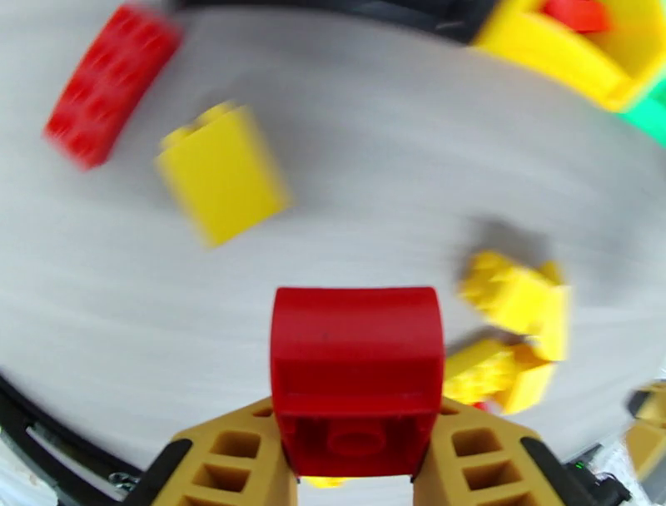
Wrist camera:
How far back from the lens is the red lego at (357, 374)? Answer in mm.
59 mm
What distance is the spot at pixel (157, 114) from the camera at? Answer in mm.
123 mm
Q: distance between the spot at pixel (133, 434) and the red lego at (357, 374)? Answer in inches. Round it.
8 in
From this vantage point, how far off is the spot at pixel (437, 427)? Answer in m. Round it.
0.07 m
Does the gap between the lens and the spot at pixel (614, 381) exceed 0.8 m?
no
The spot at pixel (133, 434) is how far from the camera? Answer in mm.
160 mm
